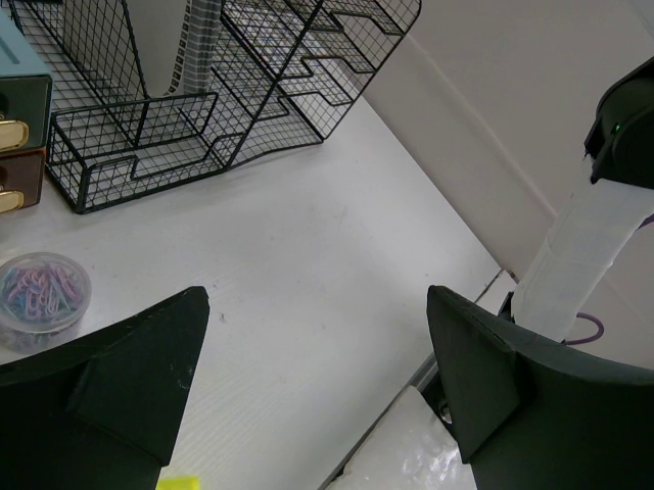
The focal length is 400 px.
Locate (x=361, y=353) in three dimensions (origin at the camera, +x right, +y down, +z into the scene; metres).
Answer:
(0.037, 0.121, 0.469)

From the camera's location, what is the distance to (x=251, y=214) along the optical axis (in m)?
0.49

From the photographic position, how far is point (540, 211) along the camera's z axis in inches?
28.18

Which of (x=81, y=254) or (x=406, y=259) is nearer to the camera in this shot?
(x=81, y=254)

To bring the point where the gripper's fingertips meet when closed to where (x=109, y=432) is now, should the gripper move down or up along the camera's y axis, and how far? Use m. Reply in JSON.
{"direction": "down", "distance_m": 0.022}

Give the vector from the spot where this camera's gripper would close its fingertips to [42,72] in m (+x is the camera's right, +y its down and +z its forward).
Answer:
(-0.177, -0.129, 0.102)

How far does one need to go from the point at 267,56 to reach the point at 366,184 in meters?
0.28

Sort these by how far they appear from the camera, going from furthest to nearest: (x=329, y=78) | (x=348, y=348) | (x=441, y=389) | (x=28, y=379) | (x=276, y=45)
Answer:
1. (x=329, y=78)
2. (x=276, y=45)
3. (x=441, y=389)
4. (x=348, y=348)
5. (x=28, y=379)

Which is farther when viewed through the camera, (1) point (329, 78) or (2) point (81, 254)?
(1) point (329, 78)

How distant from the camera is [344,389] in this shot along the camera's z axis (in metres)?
0.43

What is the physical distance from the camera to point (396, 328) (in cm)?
52.5

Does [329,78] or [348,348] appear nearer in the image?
[348,348]

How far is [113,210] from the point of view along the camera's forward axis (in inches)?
15.41

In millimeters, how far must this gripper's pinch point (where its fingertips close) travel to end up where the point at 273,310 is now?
293

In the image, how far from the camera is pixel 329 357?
1.446 feet

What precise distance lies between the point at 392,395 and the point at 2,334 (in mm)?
372

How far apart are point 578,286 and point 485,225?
1.314ft

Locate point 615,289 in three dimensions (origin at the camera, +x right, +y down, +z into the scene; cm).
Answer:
(49.8, 6.7, 68.9)

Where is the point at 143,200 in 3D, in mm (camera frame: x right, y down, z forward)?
(-195, -52, 416)

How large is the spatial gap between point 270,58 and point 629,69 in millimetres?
562

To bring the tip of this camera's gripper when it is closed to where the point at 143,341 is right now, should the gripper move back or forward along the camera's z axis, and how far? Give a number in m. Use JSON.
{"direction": "back", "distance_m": 0.051}

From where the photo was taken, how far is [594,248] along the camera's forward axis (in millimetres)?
361

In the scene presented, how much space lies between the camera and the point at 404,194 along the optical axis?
2.358 feet

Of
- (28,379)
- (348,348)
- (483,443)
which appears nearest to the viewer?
(28,379)

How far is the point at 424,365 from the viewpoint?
0.52 m

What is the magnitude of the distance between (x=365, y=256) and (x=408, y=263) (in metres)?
0.09

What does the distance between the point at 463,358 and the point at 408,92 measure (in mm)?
769
